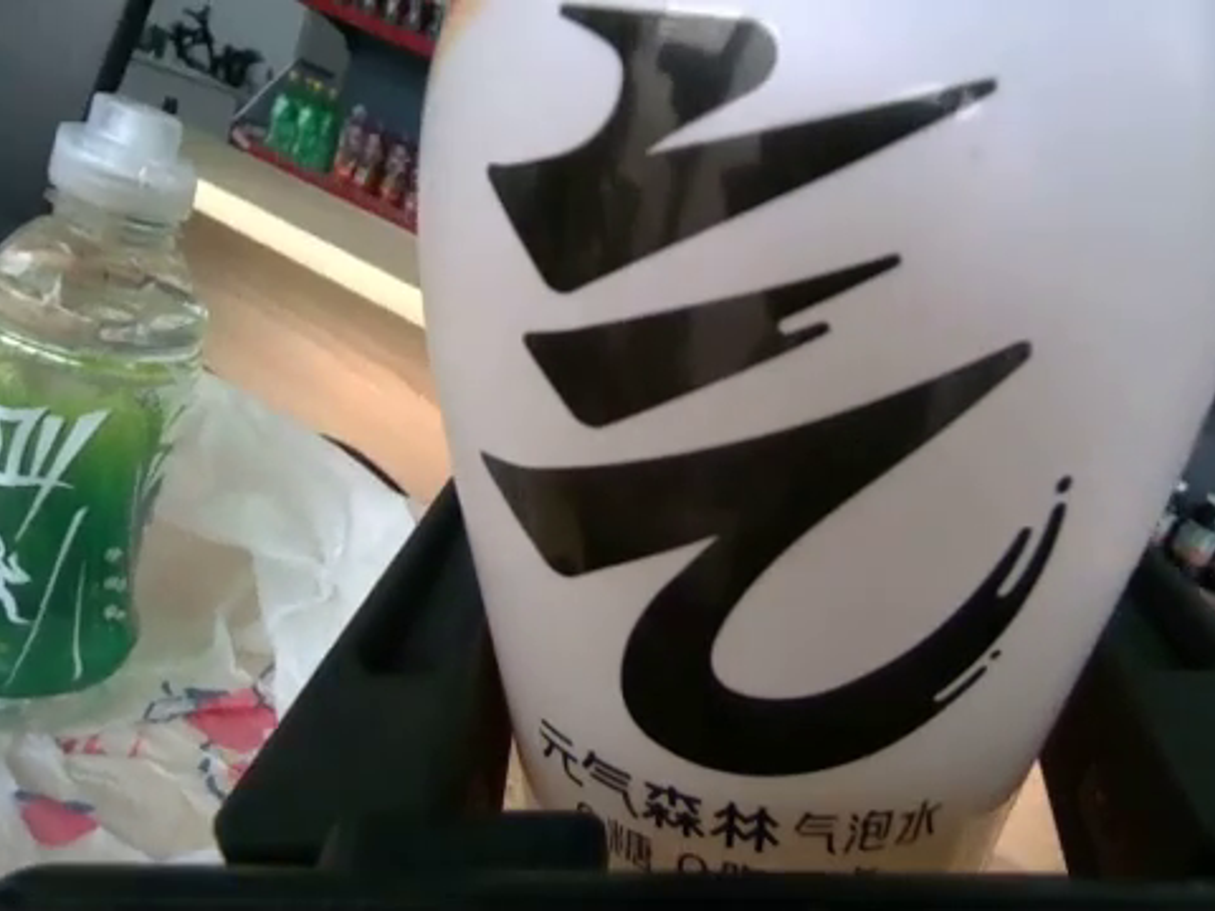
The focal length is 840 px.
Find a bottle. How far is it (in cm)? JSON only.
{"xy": [87, 320], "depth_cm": 26.6}
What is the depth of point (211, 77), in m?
2.287
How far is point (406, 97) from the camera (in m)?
2.045
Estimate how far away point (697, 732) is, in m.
0.071
